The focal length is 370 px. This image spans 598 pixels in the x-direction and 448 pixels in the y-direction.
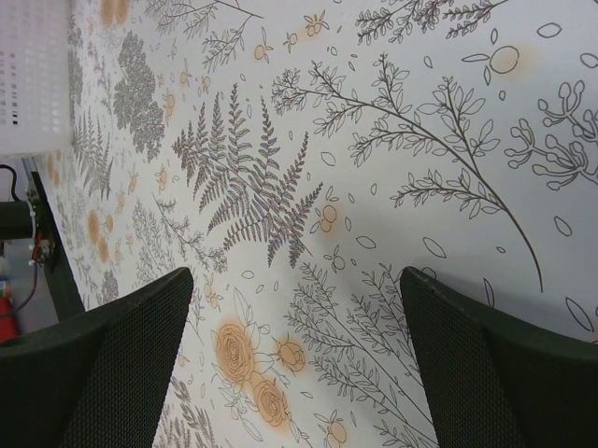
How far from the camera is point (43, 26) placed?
0.43 m

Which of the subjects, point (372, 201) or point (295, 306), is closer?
point (372, 201)

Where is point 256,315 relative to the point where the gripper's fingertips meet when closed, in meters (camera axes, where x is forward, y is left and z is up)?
(0.074, 0.025, -0.034)

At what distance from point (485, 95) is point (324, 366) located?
141mm

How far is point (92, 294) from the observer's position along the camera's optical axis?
448mm

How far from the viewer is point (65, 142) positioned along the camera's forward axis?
1.538 feet

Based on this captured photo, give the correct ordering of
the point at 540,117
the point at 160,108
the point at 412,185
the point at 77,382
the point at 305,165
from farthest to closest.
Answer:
the point at 160,108 > the point at 305,165 > the point at 412,185 > the point at 540,117 > the point at 77,382

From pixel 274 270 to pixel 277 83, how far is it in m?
0.10

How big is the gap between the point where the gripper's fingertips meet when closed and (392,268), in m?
0.04

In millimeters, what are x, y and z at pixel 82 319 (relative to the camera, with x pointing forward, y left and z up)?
(93, 55, -23)

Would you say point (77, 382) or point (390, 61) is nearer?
point (77, 382)

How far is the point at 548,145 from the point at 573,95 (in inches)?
0.60

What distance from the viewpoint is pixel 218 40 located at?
9.34 inches

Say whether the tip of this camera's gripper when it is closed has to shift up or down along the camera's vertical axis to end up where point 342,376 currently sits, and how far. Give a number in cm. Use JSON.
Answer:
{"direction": "down", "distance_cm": 5.4}

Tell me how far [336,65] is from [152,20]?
0.21 m

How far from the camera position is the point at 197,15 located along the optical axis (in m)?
0.25

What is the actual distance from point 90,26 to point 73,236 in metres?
0.26

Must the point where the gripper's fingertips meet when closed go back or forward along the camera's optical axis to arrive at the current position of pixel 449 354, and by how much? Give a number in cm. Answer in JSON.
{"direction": "back", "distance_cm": 4.8}

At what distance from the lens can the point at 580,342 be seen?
76 millimetres

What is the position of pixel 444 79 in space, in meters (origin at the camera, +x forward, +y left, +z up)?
(0.137, -0.055, 0.056)

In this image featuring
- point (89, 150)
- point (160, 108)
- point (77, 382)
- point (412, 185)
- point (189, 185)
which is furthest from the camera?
point (89, 150)

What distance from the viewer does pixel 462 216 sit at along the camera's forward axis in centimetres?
13.5

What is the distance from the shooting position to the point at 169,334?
122 mm

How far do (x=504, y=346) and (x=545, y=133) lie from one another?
77 millimetres

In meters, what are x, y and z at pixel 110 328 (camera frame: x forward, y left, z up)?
(0.086, 0.045, -0.024)

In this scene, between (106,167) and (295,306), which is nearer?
(295,306)

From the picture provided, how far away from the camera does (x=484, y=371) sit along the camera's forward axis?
0.08 meters
